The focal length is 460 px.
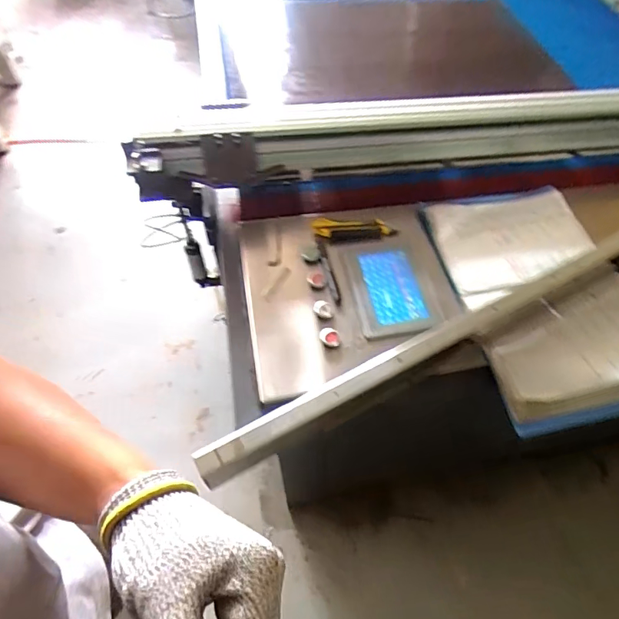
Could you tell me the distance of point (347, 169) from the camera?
91.4 cm

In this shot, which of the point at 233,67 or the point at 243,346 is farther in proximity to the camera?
the point at 233,67

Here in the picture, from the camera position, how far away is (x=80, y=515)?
0.294 meters

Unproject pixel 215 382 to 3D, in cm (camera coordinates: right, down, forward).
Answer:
(-29.6, 23.6, 147.4)

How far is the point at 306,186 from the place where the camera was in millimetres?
947

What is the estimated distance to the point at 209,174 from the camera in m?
0.926

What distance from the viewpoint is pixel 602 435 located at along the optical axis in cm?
123.6

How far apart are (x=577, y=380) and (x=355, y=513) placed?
0.783m

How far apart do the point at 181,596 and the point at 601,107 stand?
108.4 cm

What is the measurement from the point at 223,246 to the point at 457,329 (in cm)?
51.5

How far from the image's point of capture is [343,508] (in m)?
1.224

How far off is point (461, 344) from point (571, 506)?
3.040ft

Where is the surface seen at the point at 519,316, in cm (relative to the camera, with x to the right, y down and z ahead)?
(34.6, 1.1, 72.7)

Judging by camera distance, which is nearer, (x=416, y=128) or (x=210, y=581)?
(x=210, y=581)

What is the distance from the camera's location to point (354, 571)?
1.171m

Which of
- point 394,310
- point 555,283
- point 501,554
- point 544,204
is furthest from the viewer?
point 501,554

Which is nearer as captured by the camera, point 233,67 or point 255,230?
point 255,230

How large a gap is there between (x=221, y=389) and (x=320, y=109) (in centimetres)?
89.8

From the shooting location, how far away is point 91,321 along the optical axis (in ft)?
6.098

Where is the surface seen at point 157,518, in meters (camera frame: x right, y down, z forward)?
(-0.081, 0.112, 0.245)

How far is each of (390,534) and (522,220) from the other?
887 mm

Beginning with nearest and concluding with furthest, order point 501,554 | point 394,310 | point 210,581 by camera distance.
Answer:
point 210,581
point 394,310
point 501,554

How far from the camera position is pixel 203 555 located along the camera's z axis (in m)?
0.228
